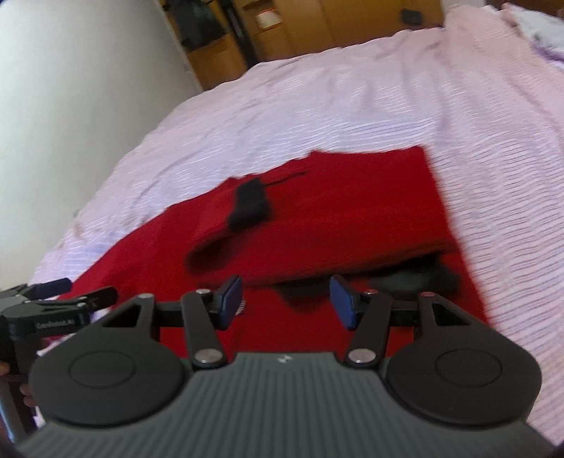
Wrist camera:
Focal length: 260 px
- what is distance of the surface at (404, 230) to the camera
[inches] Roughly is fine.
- 8 in
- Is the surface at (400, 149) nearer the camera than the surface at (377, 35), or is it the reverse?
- The surface at (400, 149)
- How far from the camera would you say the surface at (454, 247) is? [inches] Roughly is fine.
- 7 in
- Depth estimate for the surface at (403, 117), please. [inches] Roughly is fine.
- 15 in
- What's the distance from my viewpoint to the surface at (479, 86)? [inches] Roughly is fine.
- 14 in
